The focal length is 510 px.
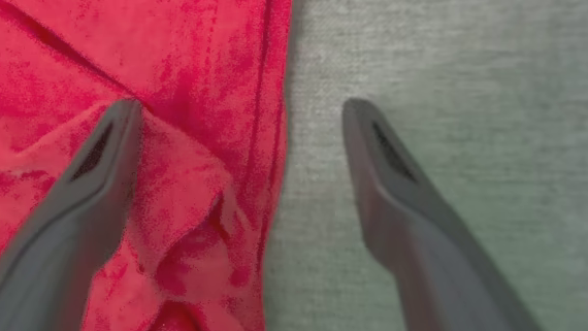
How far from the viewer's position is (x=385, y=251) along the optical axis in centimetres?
8.8

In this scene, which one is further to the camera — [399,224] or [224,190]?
[224,190]

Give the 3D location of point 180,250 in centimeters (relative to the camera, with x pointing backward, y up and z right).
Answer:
(-12.2, -2.0, -2.7)

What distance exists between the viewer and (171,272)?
0.12 metres

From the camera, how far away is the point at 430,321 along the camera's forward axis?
7.3 cm

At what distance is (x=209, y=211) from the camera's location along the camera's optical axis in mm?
118

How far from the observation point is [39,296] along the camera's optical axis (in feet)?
0.22

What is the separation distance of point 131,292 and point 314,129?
59mm

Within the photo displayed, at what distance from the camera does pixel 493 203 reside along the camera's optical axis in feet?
0.39

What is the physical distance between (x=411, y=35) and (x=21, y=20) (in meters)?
0.10

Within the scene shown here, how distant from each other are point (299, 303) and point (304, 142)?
39 millimetres

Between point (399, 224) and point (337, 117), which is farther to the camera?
point (337, 117)

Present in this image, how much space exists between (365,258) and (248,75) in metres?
0.05

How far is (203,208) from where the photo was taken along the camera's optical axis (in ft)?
0.38

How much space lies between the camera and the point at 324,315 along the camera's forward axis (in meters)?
0.13

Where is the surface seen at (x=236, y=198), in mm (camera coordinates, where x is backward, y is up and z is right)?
(-124, -8, -14)

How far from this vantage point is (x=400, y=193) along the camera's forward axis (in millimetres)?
84

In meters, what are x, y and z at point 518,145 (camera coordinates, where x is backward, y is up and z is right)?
(-0.117, 0.005, 0.049)

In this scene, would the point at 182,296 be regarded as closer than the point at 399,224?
No

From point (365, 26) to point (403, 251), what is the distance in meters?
0.06

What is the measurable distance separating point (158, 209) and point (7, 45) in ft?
0.21
